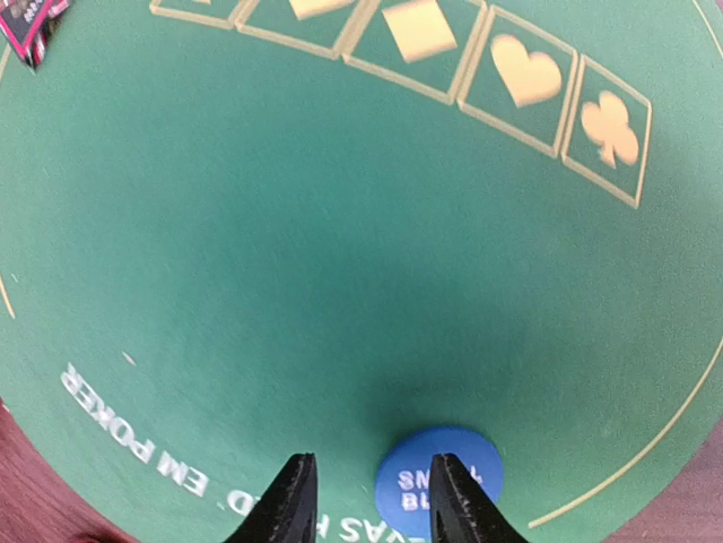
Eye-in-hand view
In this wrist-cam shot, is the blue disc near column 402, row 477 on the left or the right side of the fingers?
right
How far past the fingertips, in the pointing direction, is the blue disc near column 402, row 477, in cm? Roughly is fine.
2 cm
